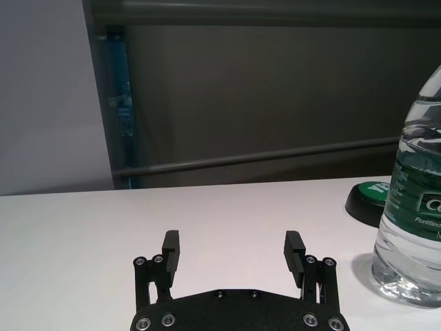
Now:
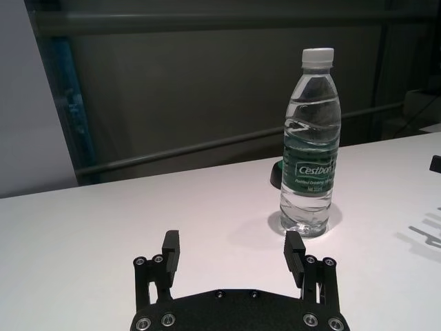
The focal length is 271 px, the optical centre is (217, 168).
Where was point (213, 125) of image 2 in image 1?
[265, 136]
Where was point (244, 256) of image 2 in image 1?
hidden
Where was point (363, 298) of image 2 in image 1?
out of view
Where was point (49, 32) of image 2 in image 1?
[104, 21]
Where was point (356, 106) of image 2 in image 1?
hidden
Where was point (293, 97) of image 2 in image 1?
[423, 94]
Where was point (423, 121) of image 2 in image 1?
out of view
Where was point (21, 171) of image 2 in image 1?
[57, 167]
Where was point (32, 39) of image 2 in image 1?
[82, 22]
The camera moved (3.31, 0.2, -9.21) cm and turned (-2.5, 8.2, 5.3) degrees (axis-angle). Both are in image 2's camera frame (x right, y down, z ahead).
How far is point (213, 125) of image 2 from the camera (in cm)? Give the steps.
In image 1: (265, 136)
Lens distortion: small
With the camera's turn undone = (265, 136) rotated by (2.5, -8.2, -5.3) degrees = (222, 122)
Parallax in x = 222 - 213 = 9 px, too small to triangulate
Depth ≈ 105.2 cm
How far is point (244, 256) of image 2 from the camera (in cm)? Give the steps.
In image 1: hidden, so can't triangulate
Depth ≈ 33.4 cm
